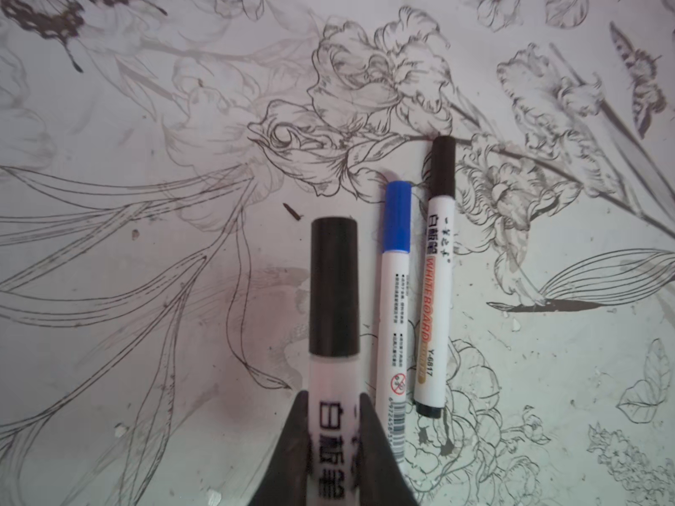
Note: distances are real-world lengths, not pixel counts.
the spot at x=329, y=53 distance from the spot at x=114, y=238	13.7 cm.
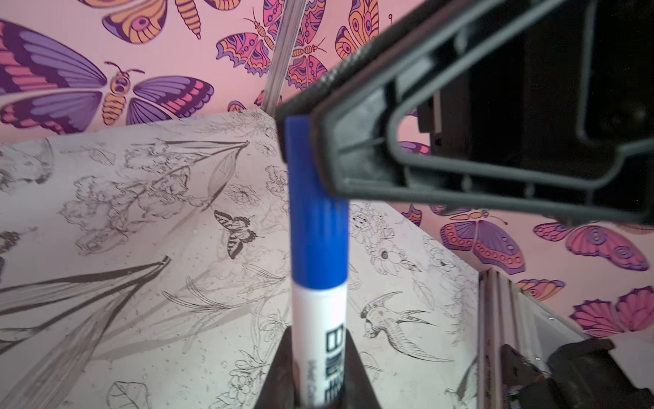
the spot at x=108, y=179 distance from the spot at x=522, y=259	81.7 cm.
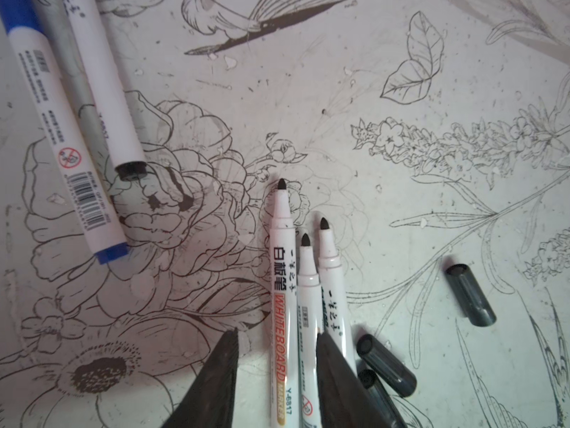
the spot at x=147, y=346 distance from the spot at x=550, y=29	34.1 cm.
